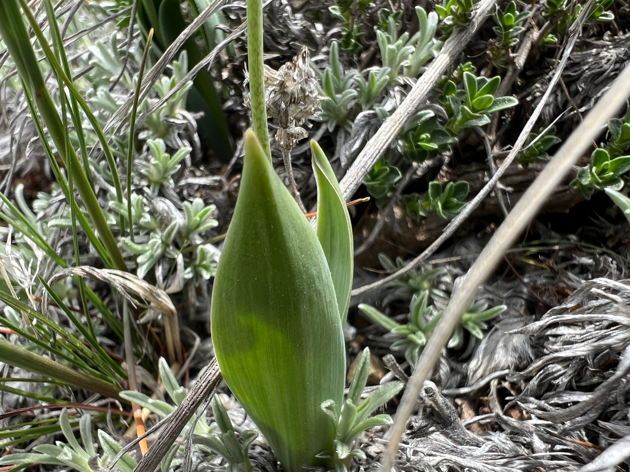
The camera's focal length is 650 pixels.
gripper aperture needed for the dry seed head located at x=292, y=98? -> 1.6 centimeters.
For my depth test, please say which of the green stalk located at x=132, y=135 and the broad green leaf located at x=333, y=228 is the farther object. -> The green stalk.
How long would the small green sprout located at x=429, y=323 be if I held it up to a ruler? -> 3.9 centimeters.
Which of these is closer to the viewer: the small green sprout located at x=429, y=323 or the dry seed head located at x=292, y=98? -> The dry seed head.
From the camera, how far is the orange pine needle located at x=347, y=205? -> 17.4 centimeters.
